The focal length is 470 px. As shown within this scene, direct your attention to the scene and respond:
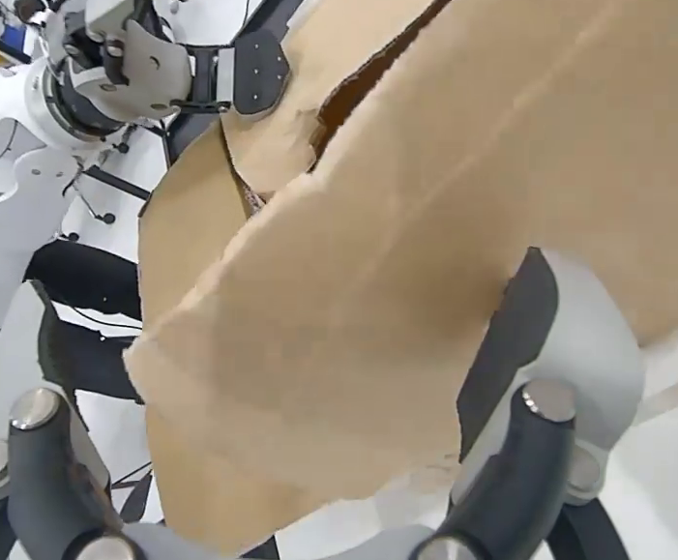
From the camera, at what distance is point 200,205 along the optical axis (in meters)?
0.344

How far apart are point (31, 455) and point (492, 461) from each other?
69 mm

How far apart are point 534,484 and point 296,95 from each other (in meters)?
0.273

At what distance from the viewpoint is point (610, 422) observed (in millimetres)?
83

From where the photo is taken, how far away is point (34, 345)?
9.1cm

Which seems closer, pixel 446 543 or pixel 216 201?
pixel 446 543

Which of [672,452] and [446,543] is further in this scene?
[672,452]

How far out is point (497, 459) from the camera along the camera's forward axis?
0.240 feet

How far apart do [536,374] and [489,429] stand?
1.2 centimetres

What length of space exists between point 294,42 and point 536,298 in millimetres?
293

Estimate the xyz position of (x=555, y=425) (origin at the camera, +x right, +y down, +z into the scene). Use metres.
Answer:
(0.033, 0.022, 0.075)

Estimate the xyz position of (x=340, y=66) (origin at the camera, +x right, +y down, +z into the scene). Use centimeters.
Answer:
(0.1, -12.4, 27.0)

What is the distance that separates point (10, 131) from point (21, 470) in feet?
1.212

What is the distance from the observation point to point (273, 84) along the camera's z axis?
30.0cm

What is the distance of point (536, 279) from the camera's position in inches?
3.72

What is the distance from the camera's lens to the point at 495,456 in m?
0.074

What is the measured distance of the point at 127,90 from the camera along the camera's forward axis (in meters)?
0.290

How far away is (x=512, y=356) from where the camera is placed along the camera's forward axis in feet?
0.288

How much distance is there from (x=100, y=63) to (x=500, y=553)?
31.3 cm

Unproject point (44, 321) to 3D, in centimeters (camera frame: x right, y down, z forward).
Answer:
(-6.3, 1.0, 9.7)
